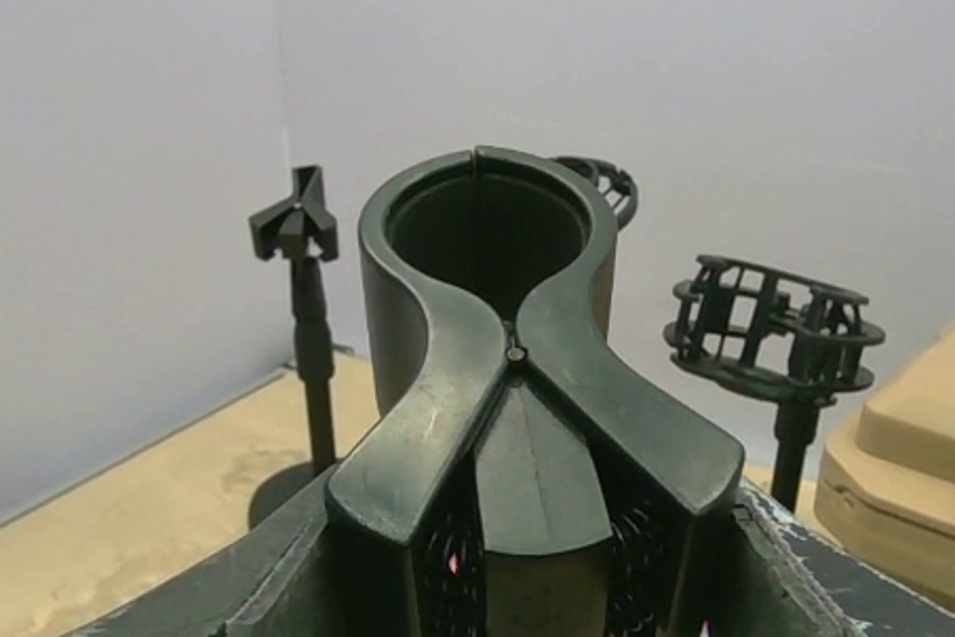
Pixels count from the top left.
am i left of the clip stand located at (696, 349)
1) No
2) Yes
2) Yes
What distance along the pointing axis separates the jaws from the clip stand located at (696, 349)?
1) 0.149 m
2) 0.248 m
2) 0.248 m
